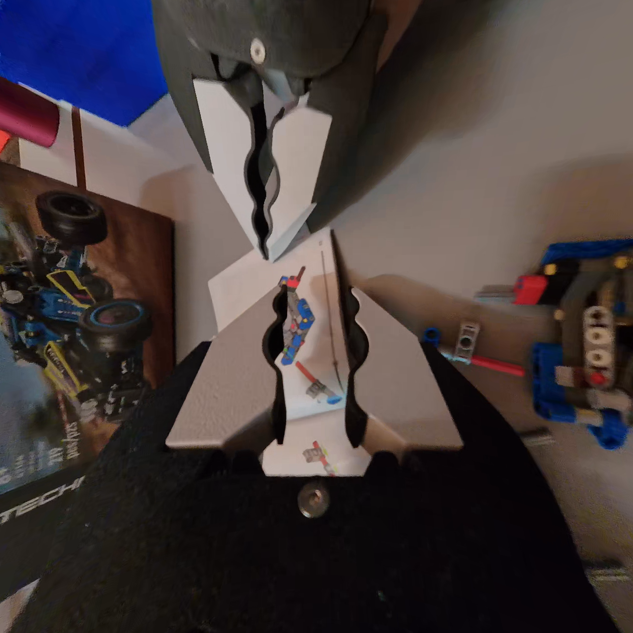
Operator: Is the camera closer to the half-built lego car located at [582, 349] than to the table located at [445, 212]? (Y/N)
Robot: Y
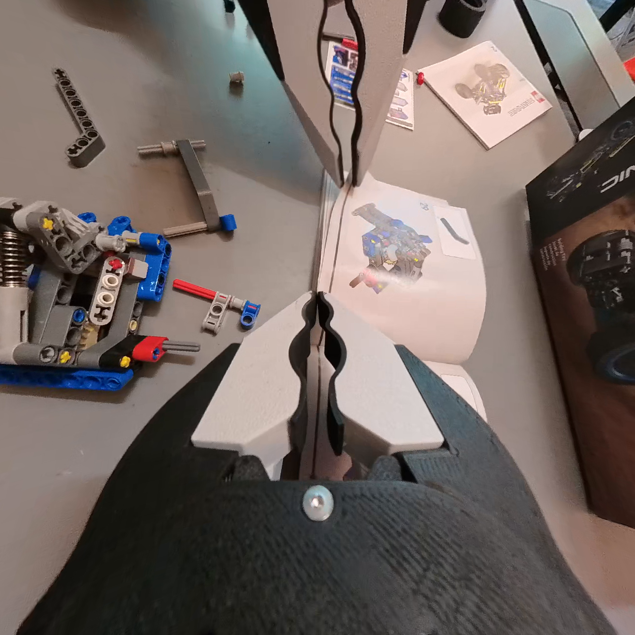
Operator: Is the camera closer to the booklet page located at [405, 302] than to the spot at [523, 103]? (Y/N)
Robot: Y
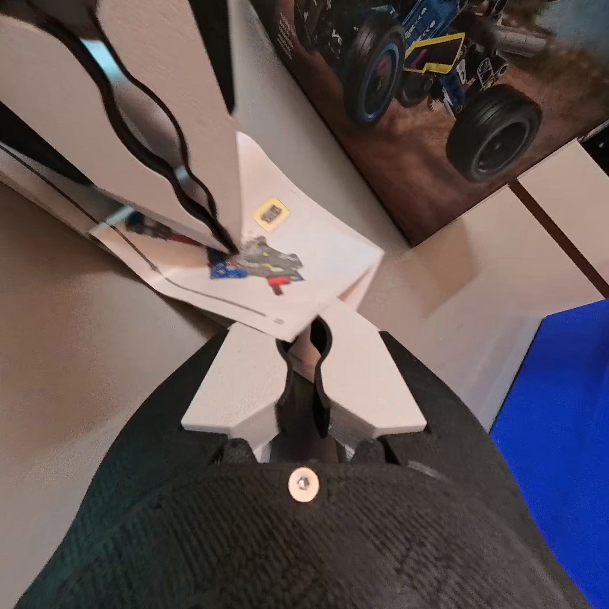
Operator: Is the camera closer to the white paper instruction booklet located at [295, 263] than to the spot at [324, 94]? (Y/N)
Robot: Y
